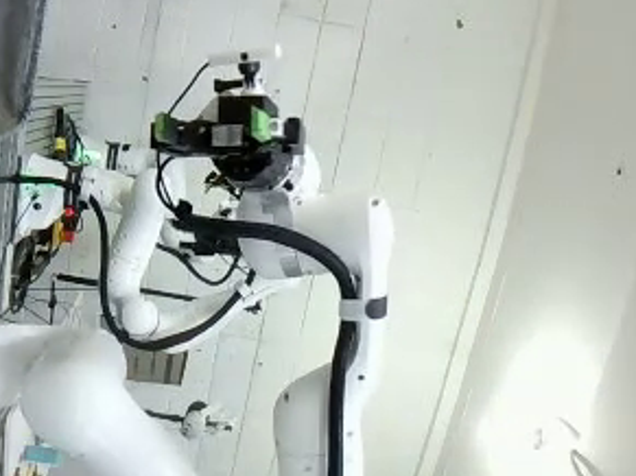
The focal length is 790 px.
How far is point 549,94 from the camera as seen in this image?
11.462 feet

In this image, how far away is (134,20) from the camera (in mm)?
3414

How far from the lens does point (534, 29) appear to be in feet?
11.85

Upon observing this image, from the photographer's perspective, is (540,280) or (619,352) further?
(540,280)

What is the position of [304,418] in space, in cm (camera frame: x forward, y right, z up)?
(89.7, -1.3, -20.7)

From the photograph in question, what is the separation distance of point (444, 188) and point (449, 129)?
0.28 meters

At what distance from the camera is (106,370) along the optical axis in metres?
0.86

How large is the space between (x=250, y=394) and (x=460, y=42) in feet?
6.48

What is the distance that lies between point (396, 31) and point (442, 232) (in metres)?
0.97

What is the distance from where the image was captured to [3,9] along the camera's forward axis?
0.90 meters

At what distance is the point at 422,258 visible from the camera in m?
3.81

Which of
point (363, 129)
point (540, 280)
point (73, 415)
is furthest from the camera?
point (363, 129)

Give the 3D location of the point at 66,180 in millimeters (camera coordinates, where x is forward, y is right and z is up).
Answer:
(1886, -612, 153)

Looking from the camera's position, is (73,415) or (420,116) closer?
(73,415)

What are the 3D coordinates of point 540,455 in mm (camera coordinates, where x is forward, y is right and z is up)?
(2937, 887, -816)

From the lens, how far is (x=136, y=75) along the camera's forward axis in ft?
11.36

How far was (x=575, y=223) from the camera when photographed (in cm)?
304.2

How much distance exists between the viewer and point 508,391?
3371mm

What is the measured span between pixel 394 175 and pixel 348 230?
112.46 inches

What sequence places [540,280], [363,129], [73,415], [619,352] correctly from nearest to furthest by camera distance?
1. [73,415]
2. [619,352]
3. [540,280]
4. [363,129]

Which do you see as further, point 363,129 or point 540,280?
point 363,129

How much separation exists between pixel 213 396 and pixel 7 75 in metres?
3.06

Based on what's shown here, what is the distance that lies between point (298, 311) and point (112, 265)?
6.467 feet
